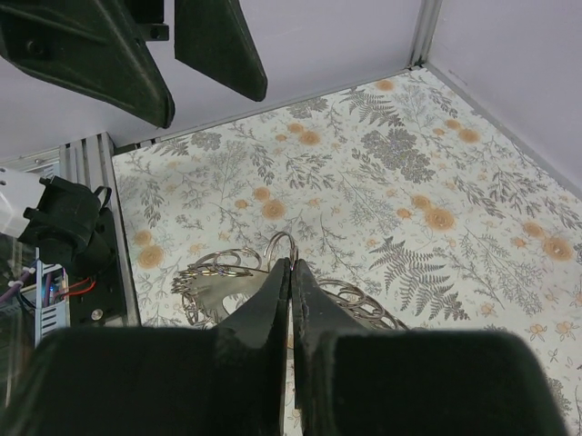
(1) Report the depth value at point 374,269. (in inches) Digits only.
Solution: 20.2
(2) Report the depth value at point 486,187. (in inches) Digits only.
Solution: 23.5
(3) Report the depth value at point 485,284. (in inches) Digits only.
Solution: 19.4
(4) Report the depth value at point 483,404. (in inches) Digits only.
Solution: 1.2
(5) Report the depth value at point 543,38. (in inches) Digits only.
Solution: 22.8
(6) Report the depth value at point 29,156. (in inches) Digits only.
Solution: 26.4
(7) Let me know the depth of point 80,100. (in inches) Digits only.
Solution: 25.1
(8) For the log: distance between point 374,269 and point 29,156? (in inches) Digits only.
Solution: 26.3
